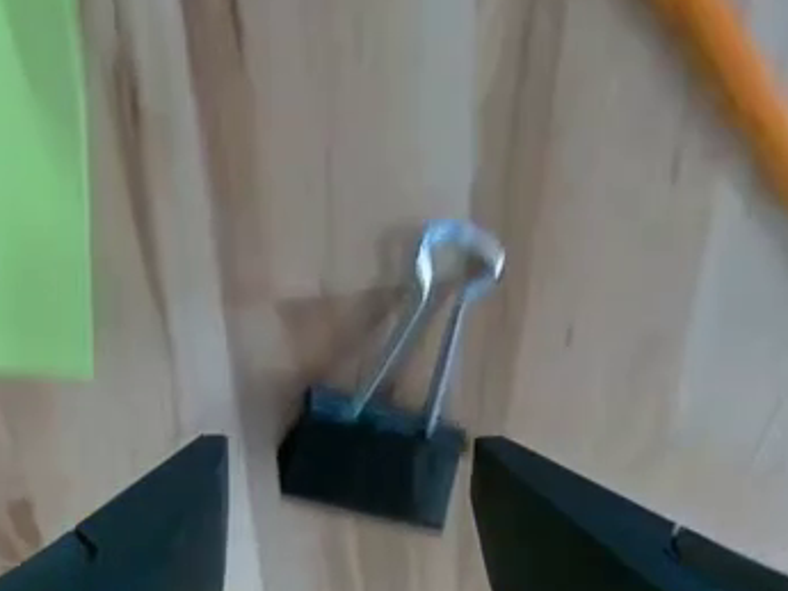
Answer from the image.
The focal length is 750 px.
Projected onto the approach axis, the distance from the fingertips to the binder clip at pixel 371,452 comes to 2.8 centimeters.
